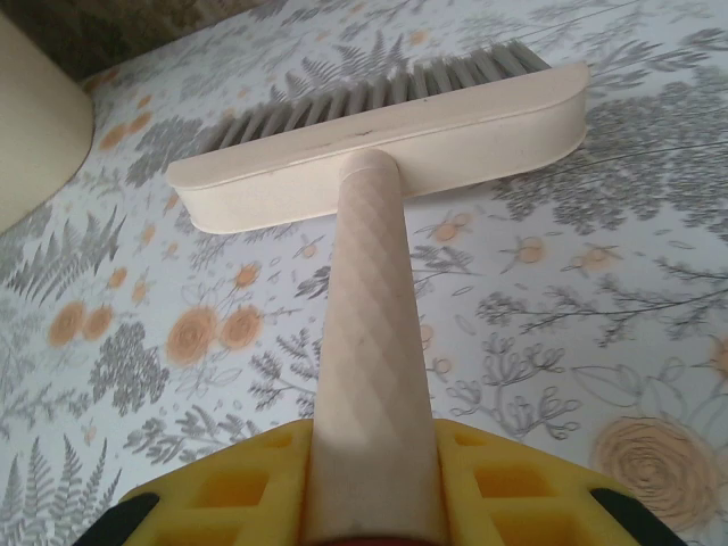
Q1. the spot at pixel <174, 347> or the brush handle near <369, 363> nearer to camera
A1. The brush handle near <369, 363>

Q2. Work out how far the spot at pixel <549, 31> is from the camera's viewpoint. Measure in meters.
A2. 0.29 meters

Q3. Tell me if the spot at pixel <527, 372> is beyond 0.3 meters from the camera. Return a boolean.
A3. False

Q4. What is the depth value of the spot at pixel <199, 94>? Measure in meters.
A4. 0.45 meters

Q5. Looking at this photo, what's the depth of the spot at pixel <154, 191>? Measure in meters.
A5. 0.40 meters

